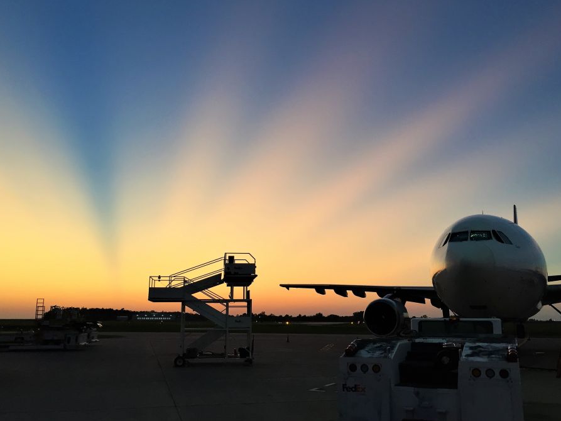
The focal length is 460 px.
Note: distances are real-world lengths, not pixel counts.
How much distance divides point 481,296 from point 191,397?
823 centimetres

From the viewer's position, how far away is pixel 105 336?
129ft

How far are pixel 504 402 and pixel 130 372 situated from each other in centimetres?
1267

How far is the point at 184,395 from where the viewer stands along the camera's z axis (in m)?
10.9

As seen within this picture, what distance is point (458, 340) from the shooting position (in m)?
7.32

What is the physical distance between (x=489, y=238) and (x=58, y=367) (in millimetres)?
15412

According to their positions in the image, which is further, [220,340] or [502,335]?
[220,340]

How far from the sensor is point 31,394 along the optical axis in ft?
36.7

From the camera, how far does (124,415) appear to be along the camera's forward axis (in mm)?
8774

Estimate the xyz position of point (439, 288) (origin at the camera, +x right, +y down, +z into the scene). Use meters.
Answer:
(4.88, 2.40, 14.14)

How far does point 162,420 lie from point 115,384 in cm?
494

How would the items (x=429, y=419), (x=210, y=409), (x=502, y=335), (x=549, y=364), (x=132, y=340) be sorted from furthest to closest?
1. (x=132, y=340)
2. (x=549, y=364)
3. (x=210, y=409)
4. (x=502, y=335)
5. (x=429, y=419)

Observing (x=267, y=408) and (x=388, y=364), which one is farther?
(x=267, y=408)

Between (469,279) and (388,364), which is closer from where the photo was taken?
(388,364)

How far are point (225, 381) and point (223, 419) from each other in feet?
16.4

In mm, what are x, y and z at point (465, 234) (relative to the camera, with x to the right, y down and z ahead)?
(5541, 724, 13747)

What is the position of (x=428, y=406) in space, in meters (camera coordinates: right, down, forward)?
(1.96, 2.59, 6.11)

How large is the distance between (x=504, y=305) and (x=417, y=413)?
8531mm

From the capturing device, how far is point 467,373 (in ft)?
19.4

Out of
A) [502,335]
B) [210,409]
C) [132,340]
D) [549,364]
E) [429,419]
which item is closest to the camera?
[429,419]

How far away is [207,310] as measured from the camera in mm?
18526

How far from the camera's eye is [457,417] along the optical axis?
5.96 metres

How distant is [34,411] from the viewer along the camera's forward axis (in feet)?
30.1
